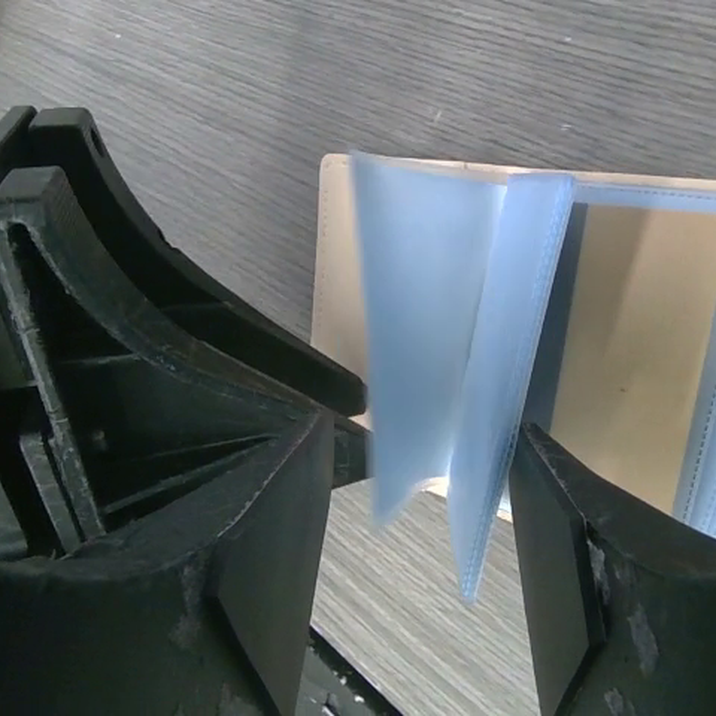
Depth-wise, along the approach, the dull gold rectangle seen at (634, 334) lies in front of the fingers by 34 mm.
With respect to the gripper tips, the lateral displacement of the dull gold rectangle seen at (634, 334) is 59 mm right.
